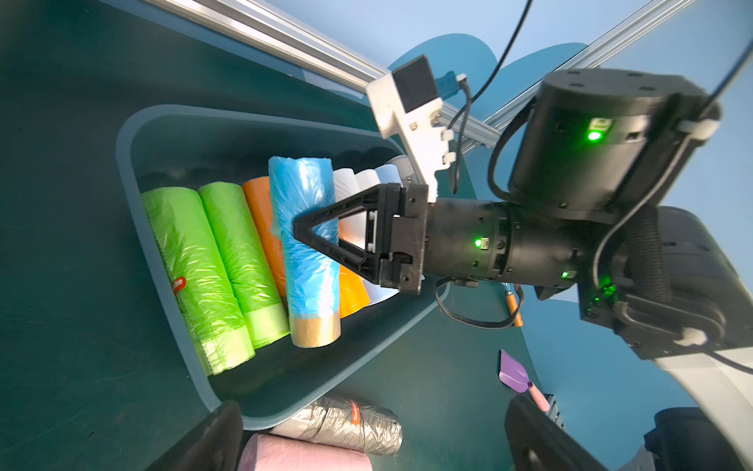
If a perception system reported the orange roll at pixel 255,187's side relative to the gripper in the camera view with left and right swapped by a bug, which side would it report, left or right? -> right
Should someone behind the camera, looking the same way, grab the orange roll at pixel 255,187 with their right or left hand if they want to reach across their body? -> right
